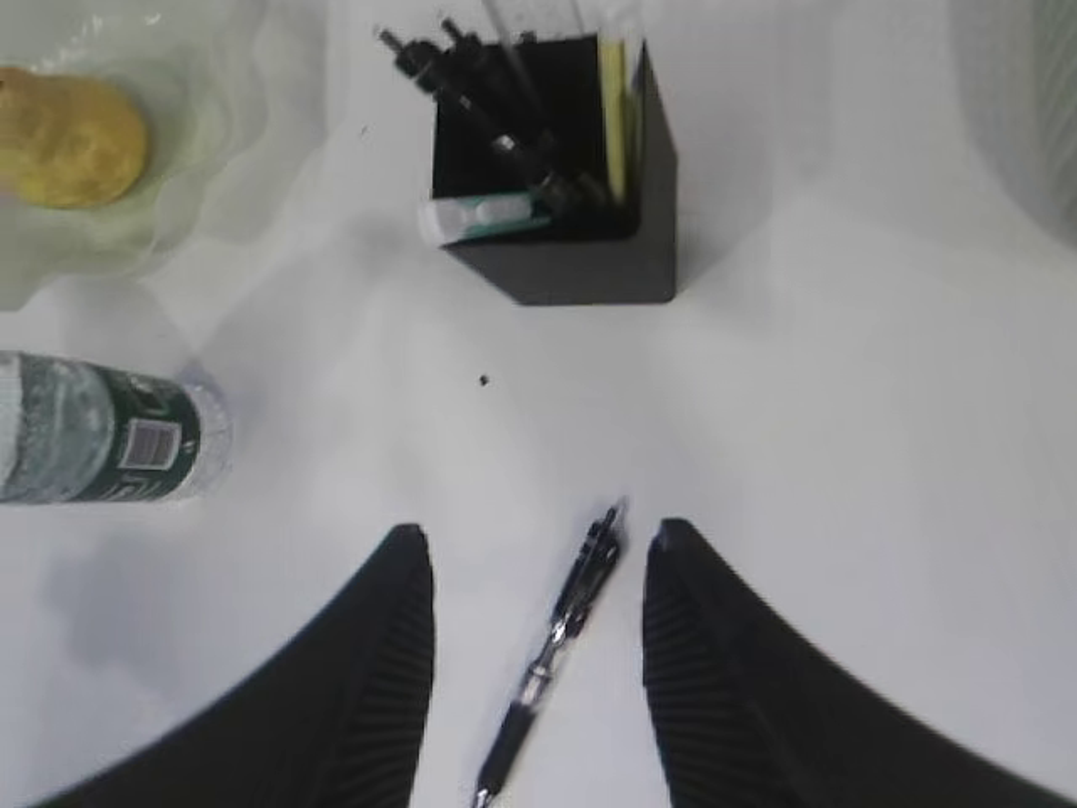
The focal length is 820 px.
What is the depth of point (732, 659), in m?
0.080
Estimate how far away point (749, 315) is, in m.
0.354
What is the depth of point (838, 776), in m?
0.061
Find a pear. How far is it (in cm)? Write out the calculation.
Location: (69, 137)
Endpoints: (75, 76), (75, 207)
Size in the image = 207 - 76 = 131 px
Actual size: about 6.3 cm
Distance from the camera = focal length * actual size / size in the image = 820 * 6.3 / 131 = 39.4 cm
